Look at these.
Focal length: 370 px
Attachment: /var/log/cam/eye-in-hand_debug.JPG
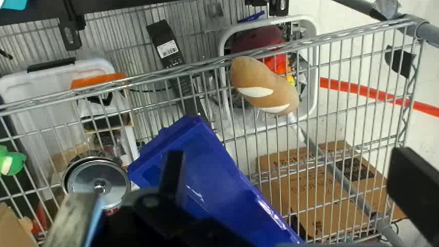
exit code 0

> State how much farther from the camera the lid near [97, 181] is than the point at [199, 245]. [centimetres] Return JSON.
{"estimate_cm": 50.2}
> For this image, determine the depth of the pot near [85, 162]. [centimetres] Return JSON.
{"estimate_cm": 57.4}
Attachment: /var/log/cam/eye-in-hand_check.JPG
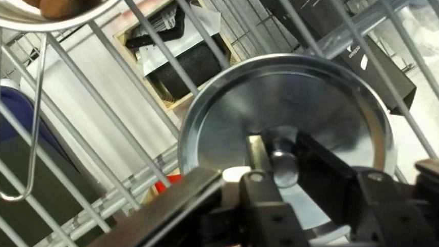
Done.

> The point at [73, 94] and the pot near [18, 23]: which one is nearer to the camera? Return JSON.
{"estimate": "pot near [18, 23]"}
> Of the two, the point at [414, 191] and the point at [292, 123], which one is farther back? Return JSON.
{"estimate": "point at [292, 123]"}
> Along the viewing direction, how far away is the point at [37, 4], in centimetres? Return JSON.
{"estimate_cm": 14.9}
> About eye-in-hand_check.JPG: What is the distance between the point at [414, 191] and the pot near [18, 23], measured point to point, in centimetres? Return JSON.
{"estimate_cm": 15.9}
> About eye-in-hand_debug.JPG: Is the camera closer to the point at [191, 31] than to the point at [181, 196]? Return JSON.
{"estimate": false}
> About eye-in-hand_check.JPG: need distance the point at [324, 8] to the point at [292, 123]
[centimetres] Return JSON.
{"estimate_cm": 51.4}
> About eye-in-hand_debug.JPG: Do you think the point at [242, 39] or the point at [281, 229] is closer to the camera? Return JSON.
{"estimate": "point at [281, 229]"}
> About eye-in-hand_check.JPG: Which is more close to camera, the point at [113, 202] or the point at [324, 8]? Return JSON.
{"estimate": "point at [113, 202]"}
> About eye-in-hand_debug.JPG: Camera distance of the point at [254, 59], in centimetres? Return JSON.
{"estimate_cm": 54.7}
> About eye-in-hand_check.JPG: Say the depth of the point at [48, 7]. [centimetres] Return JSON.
{"estimate_cm": 14.6}
